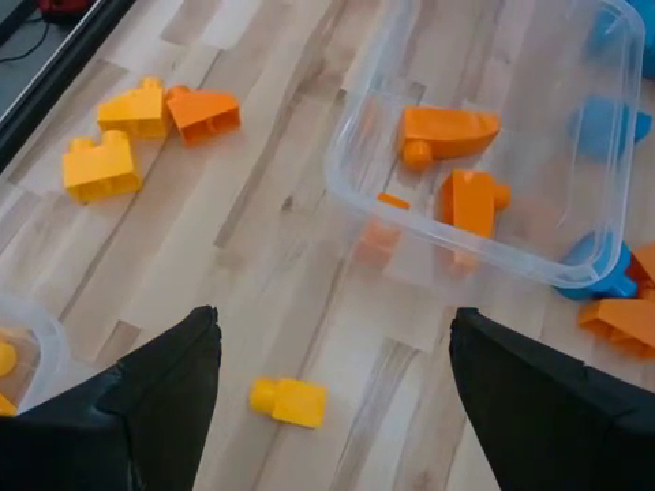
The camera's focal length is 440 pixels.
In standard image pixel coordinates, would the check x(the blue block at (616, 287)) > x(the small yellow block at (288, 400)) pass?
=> yes
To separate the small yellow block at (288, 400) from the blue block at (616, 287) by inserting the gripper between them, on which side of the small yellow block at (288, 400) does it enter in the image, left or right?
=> right
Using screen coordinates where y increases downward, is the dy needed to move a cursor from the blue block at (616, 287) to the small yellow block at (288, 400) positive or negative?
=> positive
